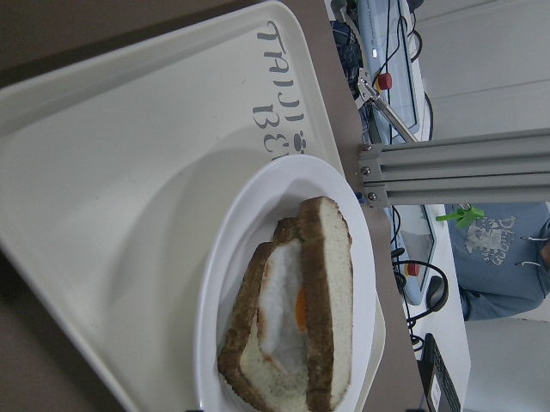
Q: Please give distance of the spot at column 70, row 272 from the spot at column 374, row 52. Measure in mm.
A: 649 mm
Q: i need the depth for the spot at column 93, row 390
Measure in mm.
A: 186 mm
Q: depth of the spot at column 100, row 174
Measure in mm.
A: 191 mm
